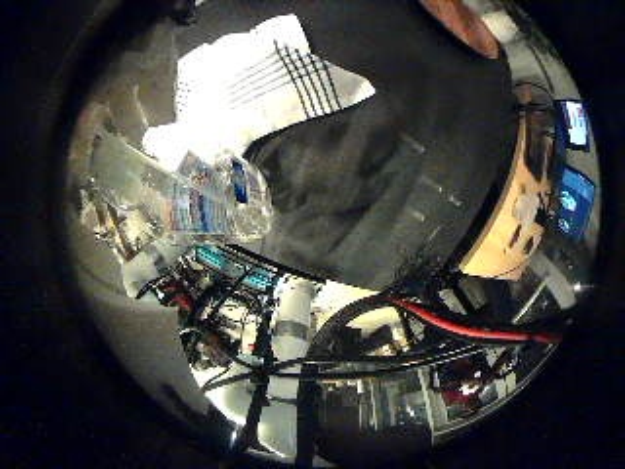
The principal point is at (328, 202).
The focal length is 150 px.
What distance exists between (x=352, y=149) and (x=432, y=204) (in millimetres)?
187

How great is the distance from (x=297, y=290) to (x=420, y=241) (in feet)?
1.24

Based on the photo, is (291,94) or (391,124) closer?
(291,94)

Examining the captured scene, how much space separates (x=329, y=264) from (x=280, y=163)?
22.1cm

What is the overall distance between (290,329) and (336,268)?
0.727ft

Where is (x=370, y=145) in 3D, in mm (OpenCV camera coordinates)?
(59, -82, 217)

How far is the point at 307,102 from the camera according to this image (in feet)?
0.59

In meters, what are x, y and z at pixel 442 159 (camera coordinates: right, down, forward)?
(0.200, -0.071, 0.221)

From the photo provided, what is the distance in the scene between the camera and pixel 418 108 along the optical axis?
0.640 feet

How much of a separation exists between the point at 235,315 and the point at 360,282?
1.44m

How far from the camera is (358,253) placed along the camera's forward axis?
283mm

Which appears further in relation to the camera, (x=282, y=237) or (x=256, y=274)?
(x=256, y=274)

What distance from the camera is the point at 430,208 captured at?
0.25m

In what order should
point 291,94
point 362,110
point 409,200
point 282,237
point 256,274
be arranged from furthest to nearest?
point 256,274
point 282,237
point 409,200
point 362,110
point 291,94

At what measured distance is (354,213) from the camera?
25.5 centimetres

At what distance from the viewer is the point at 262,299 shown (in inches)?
19.84

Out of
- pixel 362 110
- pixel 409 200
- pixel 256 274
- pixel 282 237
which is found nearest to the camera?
pixel 362 110

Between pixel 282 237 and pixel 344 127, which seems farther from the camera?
pixel 282 237

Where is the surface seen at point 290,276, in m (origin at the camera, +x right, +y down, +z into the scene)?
(-0.129, 0.239, 0.409)

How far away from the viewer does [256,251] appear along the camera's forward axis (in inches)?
11.17

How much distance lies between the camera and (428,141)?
0.697 feet

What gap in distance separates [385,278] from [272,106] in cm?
40.5

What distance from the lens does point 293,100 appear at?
177mm
